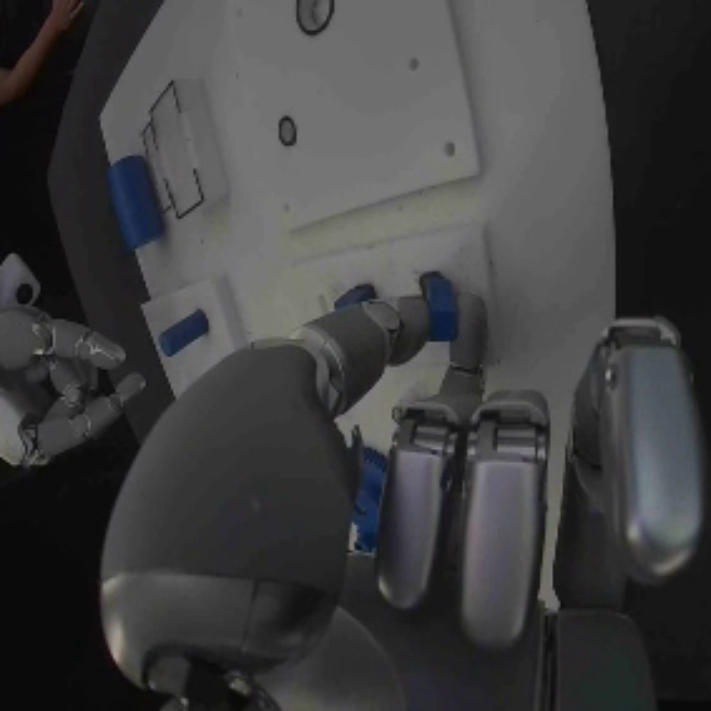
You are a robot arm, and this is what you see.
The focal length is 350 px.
depth margin pixel (x=157, y=199) over pixel (x=536, y=66):
149 mm
pixel (x=641, y=184) range from camera:
95 mm
camera depth of pixel (x=398, y=222):
152 mm
pixel (x=154, y=410) vs pixel (x=513, y=332) nearer:
pixel (x=513, y=332)
viewer distance to pixel (x=400, y=131):
128 mm
